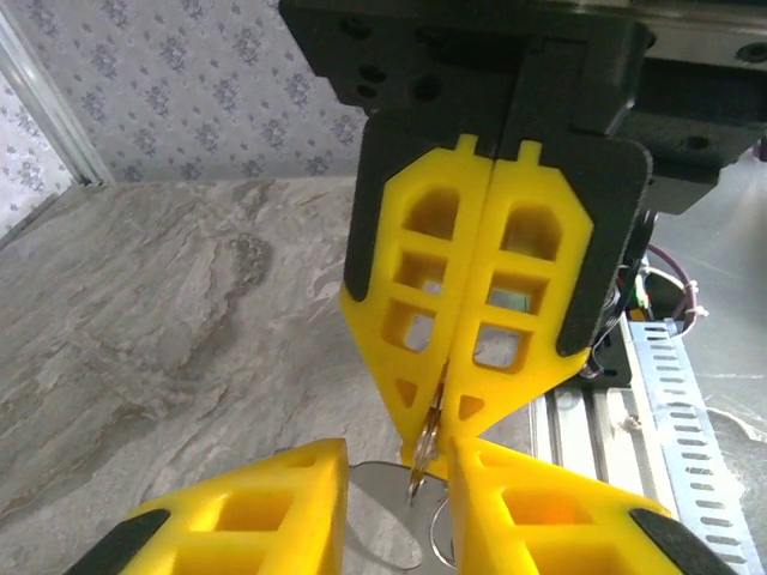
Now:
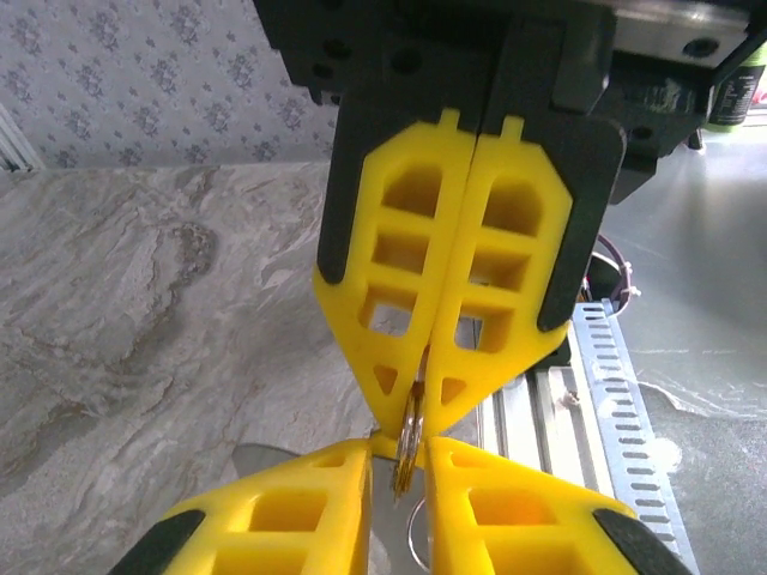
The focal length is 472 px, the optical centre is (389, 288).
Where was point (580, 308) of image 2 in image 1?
[641, 328]
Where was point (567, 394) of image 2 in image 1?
[628, 418]
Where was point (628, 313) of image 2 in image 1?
[694, 334]
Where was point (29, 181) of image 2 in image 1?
[100, 194]
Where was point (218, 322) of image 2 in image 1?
[271, 332]
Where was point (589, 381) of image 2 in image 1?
[651, 405]
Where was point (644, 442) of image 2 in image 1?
[714, 473]
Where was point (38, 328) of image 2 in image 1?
[105, 333]
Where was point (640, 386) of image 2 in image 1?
[709, 412]
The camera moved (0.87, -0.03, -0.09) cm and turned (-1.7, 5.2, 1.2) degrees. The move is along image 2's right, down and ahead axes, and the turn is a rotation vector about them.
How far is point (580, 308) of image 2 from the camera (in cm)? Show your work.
Match in image 1: (641, 328)
Lens distortion: small
Corrected for the turn = (641, 328) rotated by (1.7, -5.2, -1.2) degrees = (589, 308)
Shift in x = 589 - 580 = 9 px, too small to triangulate
Depth: about 44.3 cm
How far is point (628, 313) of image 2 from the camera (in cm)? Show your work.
Match in image 1: (694, 334)
Lens distortion: small
Corrected for the turn = (694, 334) rotated by (1.7, -5.2, -1.2) degrees = (637, 312)
Shift in x = 637 - 628 = 9 px, too small to triangulate
Depth: about 43.3 cm
